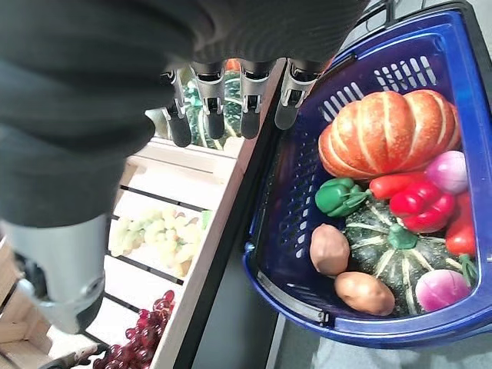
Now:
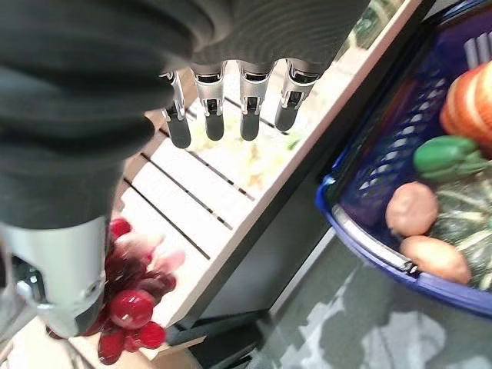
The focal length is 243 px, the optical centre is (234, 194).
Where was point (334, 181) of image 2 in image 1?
[253, 247]
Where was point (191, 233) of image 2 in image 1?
hidden
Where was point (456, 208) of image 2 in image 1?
[361, 237]
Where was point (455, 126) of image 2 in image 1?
[332, 172]
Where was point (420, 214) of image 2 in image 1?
[335, 252]
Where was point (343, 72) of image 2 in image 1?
[227, 156]
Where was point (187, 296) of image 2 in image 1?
out of view
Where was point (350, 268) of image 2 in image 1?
hidden
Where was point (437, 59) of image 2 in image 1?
[301, 127]
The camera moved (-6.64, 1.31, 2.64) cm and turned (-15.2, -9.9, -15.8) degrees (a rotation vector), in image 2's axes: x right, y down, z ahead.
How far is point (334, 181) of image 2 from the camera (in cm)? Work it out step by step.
Same point in image 1: (253, 247)
Lens distortion: small
Without the rotation = (253, 247) rotated by (15.2, 9.9, 15.8) degrees = (288, 192)
Disparity in x = 288 − 334 = -46 px
Pixels from centre = 288 − 234 = 54 px
Depth = (focal length × move right − pixels from centre × move ahead) / disparity = (243 × (-6.64) − 54 × 2.64) / (-46) = (-1613.52 − 142.56) / (-46) = -1756.08 / (-46) = 38.2 cm
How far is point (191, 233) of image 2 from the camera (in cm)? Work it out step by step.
Same point in image 1: hidden, so can't triangulate
Estimated depth ≈ 51.1 cm
